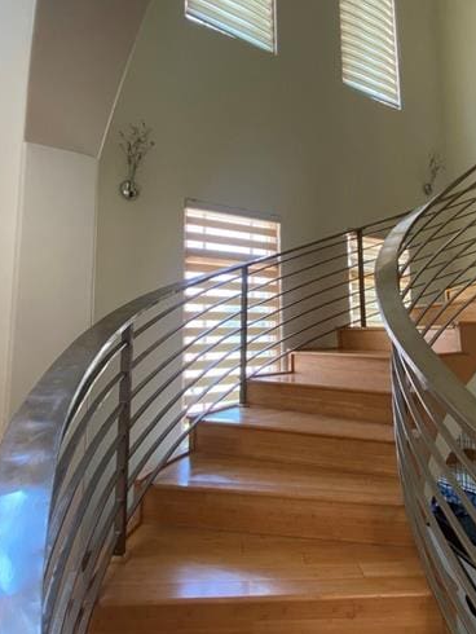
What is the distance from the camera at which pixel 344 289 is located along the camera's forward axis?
4013 millimetres

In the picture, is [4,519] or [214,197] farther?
[214,197]

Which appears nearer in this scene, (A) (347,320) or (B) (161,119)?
(B) (161,119)

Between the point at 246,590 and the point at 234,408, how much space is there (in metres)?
1.27

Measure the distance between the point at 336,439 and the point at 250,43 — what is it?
3.36 m

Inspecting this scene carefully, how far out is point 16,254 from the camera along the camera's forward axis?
220 centimetres

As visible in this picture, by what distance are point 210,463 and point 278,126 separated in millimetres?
2902

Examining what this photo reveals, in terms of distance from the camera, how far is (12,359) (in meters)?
2.13

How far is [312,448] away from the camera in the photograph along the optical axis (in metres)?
2.15

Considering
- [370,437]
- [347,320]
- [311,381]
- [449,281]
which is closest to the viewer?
[370,437]

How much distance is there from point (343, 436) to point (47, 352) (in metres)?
1.45

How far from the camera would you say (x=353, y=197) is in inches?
166

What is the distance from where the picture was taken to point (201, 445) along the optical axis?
2.33 meters

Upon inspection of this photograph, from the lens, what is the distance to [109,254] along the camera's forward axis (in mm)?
2926

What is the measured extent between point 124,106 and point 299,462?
2.57 m

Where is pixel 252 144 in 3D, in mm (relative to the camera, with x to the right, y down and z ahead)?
(131, -1446, 3643)

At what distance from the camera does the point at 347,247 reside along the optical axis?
13.2 ft

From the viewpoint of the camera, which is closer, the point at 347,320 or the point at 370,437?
the point at 370,437

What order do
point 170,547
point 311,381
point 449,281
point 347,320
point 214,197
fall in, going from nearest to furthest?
point 170,547
point 311,381
point 214,197
point 347,320
point 449,281

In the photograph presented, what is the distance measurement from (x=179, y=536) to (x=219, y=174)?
2.54 meters

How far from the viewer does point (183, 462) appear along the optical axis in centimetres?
221

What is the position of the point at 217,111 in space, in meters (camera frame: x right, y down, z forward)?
(-0.15, -1.65, 3.50)

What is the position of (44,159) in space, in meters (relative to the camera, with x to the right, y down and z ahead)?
(-0.93, -0.77, 2.18)
